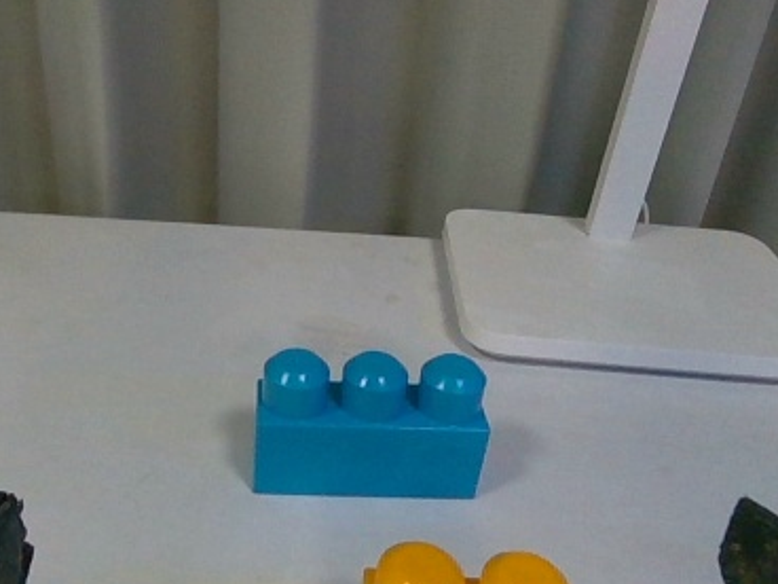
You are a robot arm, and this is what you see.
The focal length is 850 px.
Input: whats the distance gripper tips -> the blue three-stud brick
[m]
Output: Around 0.238 m.
